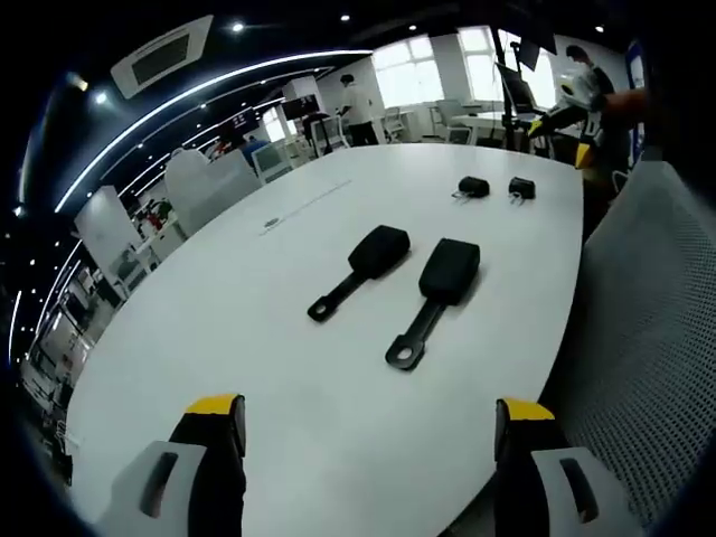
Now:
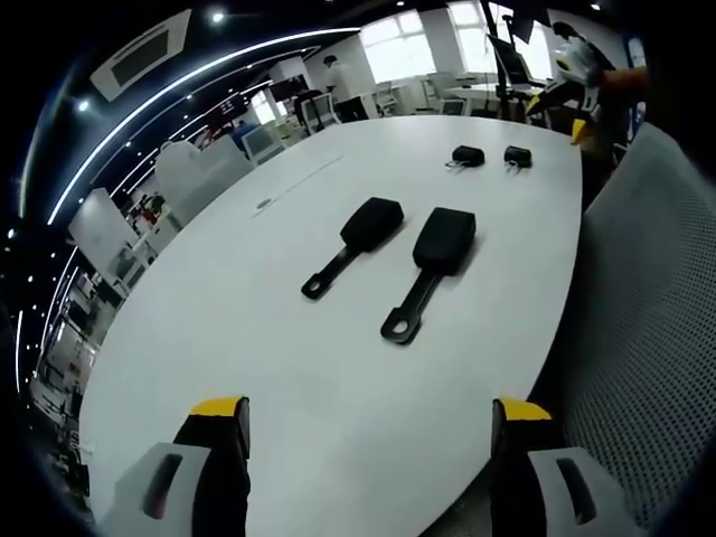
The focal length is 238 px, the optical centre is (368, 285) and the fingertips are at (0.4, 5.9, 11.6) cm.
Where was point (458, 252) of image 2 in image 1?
[462, 283]
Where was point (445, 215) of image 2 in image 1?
[451, 246]
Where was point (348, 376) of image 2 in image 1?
[351, 398]
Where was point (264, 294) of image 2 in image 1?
[269, 313]
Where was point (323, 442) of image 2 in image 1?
[323, 459]
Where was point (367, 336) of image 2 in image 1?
[371, 361]
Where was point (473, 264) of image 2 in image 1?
[476, 294]
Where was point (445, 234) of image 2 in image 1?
[451, 265]
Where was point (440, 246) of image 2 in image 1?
[445, 277]
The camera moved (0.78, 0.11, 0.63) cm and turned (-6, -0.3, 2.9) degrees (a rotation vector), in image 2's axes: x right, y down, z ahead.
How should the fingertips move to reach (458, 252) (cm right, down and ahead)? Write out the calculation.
Same point in image 1: (462, 283)
Lens distortion: small
Corrected for the turn = (462, 283) rotated by (6, 0.3, -2.9) degrees = (463, 253)
Parallax in x = 463 - 458 = 5 px, too small to triangulate
Depth: about 21.1 cm
Right of the camera: about 8.4 cm
Down from the camera: about -3.1 cm
From the fingertips = (right, down, depth) - fingertips = (8.4, -3.1, 21.1) - (0.4, 5.9, 11.6) = (8.0, -9.0, 9.5) cm
Between the fingers? no
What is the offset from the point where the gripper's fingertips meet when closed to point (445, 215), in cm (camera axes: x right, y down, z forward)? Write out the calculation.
Same point in image 1: (451, 246)
Lens distortion: small
Corrected for the turn = (451, 246) rotated by (6, 0.3, -2.9) degrees = (452, 215)
Parallax in x = 452 - 445 = 7 px, too small to triangulate
Depth: about 23.8 cm
Right of the camera: about 8.3 cm
Down from the camera: about -7.5 cm
From the fingertips = (right, down, depth) - fingertips = (8.3, -7.5, 23.8) - (0.4, 5.9, 11.6) = (7.9, -13.4, 12.2) cm
Between the fingers? no
